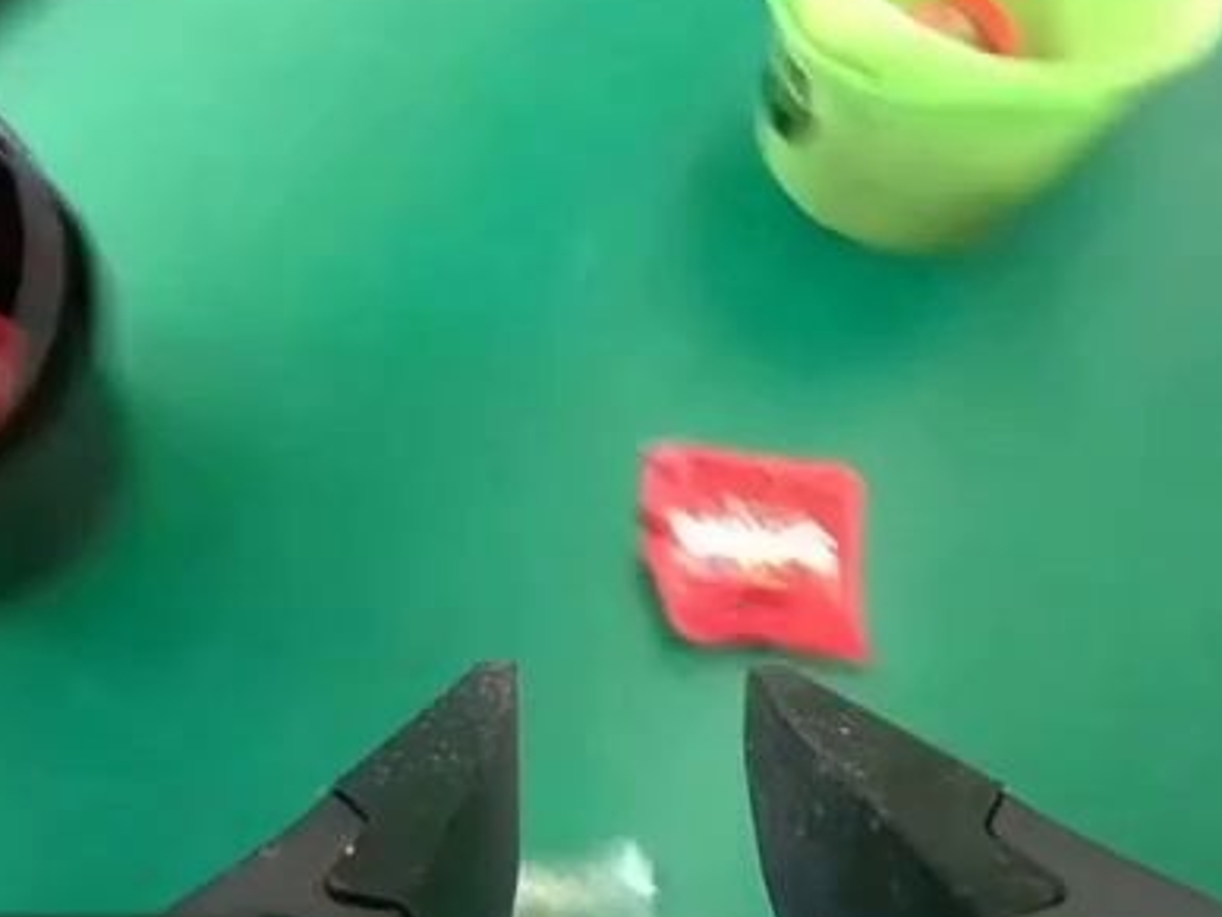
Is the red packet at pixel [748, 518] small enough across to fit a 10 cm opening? yep
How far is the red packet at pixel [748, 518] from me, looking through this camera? 36.3 cm.
